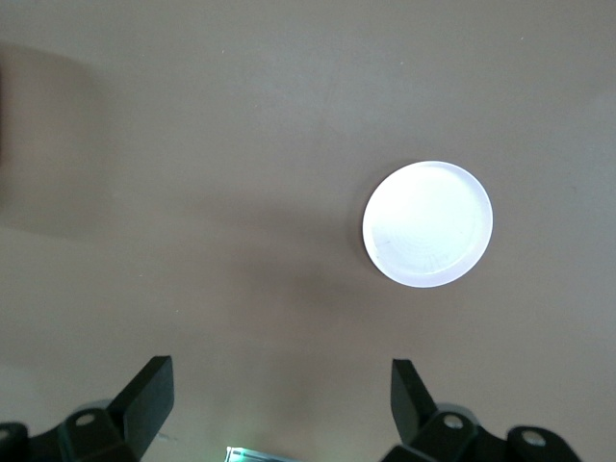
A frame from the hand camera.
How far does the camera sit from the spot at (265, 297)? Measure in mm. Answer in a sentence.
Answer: From the viewpoint of this photo, the spot at (265, 297) is 582 millimetres away.
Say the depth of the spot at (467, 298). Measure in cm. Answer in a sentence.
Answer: From the lens, the spot at (467, 298) is about 58 centimetres away.
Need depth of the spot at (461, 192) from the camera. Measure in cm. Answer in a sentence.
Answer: From the viewpoint of this photo, the spot at (461, 192) is 53 centimetres away.
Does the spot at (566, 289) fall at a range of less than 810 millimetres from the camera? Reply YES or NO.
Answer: YES
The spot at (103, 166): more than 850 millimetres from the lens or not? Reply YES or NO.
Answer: NO
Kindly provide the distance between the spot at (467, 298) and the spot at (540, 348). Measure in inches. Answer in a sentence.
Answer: Measured point to point, the spot at (467, 298) and the spot at (540, 348) are 6 inches apart.
